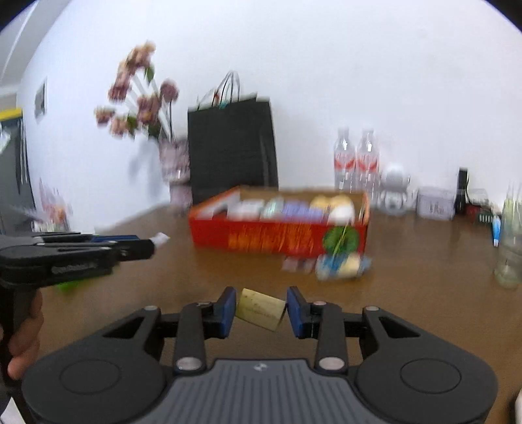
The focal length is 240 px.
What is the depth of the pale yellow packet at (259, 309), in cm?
12.4
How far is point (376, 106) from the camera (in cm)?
55.1
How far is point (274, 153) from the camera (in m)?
0.698
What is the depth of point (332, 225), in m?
0.350
